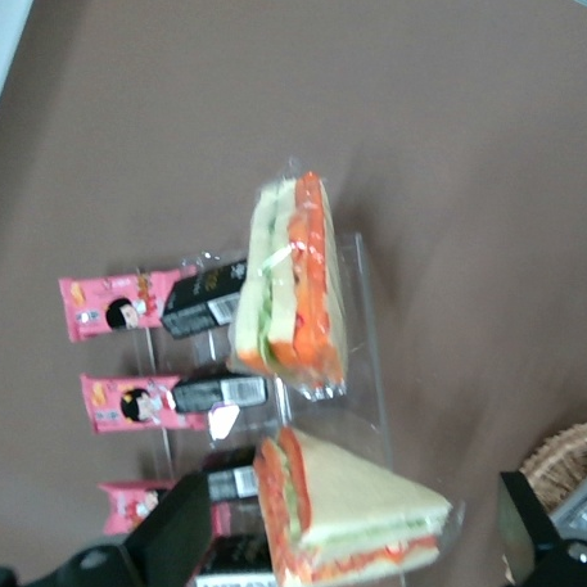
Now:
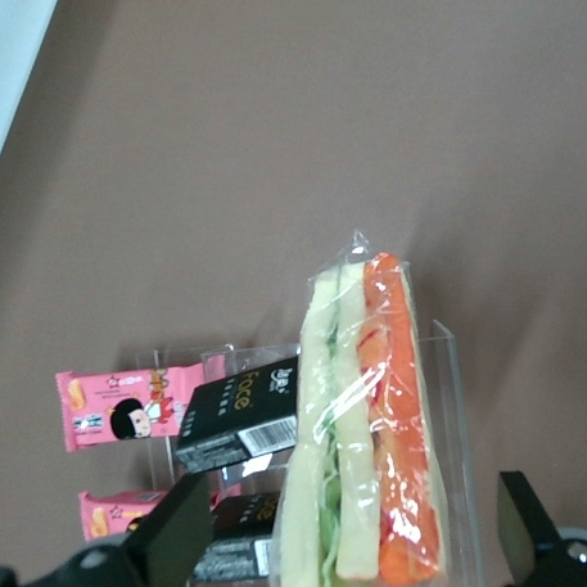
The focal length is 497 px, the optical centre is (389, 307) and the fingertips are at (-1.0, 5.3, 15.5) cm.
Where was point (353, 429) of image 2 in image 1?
[282, 272]
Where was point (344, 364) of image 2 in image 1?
[278, 238]
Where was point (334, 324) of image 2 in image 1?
[273, 216]
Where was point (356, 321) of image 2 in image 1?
[288, 213]
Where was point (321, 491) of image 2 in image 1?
[260, 302]
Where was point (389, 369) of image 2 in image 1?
[307, 240]
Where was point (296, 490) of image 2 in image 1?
[244, 301]
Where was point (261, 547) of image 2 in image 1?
[225, 385]
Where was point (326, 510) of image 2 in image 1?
[263, 311]
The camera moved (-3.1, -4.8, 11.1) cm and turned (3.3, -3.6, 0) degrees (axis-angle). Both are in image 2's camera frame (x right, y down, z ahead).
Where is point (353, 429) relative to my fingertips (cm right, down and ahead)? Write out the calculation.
Same point in image 1: (282, 272)
Lens distortion: small
Without the rotation = (282, 272) rotated by (-3.3, 3.6, 0) degrees = (315, 301)
Disparity in y = 301 - 429 = -128 px
Pixels from centre = 301 - 307 = -6 px
Depth = (focal length · move down - pixels from centre · move ahead) / disparity = (497 · (-4.8) - (-6) · 11.1) / (-128) = (-2385.6 - (-66.6)) / (-128) = -2319 / (-128) = 18.1 cm
Right of the camera = (x - centre x) · depth / focal length = (353 - 389) · 18.1 / 497 = -1.3 cm
Down from the camera = (y - centre y) · depth / focal length = (429 - 307) · 18.1 / 497 = 4.4 cm
Offset = (right, down, depth) - fingertips = (-1.3, 4.4, 18.1) - (-1.0, 5.3, 15.5) = (-0.3, -0.9, 2.6) cm
Is that point where the fingertips would close? no
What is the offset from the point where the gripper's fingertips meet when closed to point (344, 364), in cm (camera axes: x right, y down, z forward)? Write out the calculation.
Same point in image 1: (278, 238)
Lens distortion: small
Without the rotation = (278, 238) rotated by (-3.3, 3.6, 0) degrees = (311, 268)
Disparity in y = 268 - 364 = -96 px
Pixels from centre = 268 - 307 = -39 px
Depth = (focal length · move down - pixels from centre · move ahead) / disparity = (497 · (-4.8) - (-39) · 11.1) / (-96) = (-2385.6 - (-432.9)) / (-96) = -1952.7 / (-96) = 20.3 cm
Right of the camera = (x - centre x) · depth / focal length = (344 - 389) · 20.3 / 497 = -1.8 cm
Down from the camera = (y - centre y) · depth / focal length = (364 - 307) · 20.3 / 497 = 2.3 cm
Offset = (right, down, depth) - fingertips = (-1.8, 2.3, 20.3) - (-1.0, 5.3, 15.5) = (-0.8, -3.0, 4.8) cm
Is that point where the fingertips would close? no
